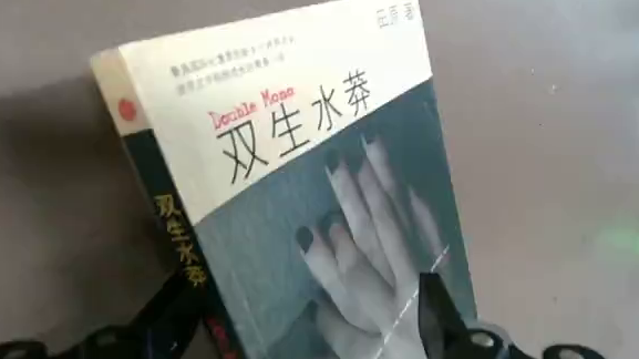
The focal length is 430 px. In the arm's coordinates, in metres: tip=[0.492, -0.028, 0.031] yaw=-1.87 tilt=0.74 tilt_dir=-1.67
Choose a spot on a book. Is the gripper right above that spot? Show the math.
Book: pixel (280, 134)
Where the gripper would land: (310, 282)
Error right in the picture ≈ -0.012 m
Error up in the picture ≈ 0.054 m
Picture right, in the arm's axes = (cos(yaw), sin(yaw)) = (cos(-1.87), sin(-1.87)) = (-0.295, -0.956)
Picture up, in the arm's axes = (-sin(yaw), cos(yaw)) = (0.956, -0.295)
Move = error right × picture right + error up × picture up = -0.012 × (-0.295, -0.956) + 0.054 × (0.956, -0.295) = (0.055, -0.004) m
Target = tip + move = (0.492, -0.028) + (0.055, -0.004) = (0.547, -0.032) m
Distance to move = √(0.055² + (-0.004)²) = 0.055 m
Lined up (within 0.02 m)? 0.055 ≥ 0.02, so no
